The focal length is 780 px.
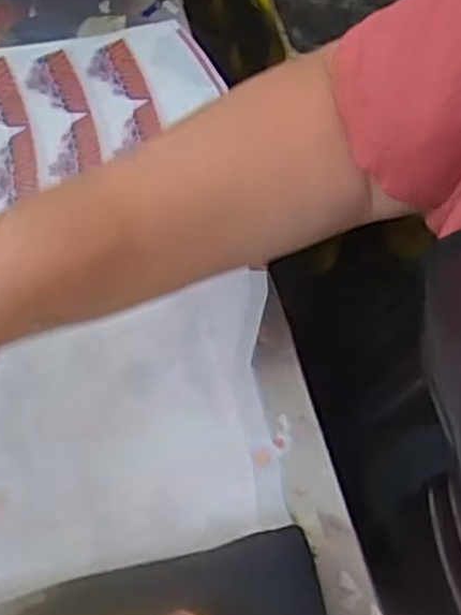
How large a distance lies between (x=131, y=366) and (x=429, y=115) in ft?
0.758

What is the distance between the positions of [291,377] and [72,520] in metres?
0.139

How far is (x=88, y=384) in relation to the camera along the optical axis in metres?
0.455

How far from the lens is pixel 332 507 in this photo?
426 millimetres

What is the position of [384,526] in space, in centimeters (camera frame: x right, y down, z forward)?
(8.8, 12.2, 45.4)

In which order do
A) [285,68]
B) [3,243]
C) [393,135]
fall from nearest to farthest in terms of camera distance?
[3,243] < [393,135] < [285,68]

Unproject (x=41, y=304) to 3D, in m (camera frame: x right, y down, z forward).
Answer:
(-0.075, -0.002, 0.317)

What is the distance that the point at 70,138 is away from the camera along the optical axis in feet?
1.738

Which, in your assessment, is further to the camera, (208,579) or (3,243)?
(208,579)

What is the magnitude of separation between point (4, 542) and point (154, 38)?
0.353m

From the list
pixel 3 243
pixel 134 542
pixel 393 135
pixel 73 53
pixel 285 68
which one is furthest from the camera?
pixel 73 53

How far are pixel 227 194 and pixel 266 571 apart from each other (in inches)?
6.46

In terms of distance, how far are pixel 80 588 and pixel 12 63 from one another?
1.245 feet

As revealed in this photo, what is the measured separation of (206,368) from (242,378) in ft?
0.072

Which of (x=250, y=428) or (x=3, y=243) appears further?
(x=250, y=428)

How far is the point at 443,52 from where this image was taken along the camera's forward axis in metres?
0.297

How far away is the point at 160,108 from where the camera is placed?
0.540 m

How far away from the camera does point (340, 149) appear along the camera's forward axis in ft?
1.238

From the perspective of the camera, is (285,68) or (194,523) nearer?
(285,68)

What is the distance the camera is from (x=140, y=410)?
453mm

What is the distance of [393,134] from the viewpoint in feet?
1.090

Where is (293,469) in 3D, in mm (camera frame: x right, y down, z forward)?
(35, 87, 435)

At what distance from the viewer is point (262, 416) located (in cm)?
44.6
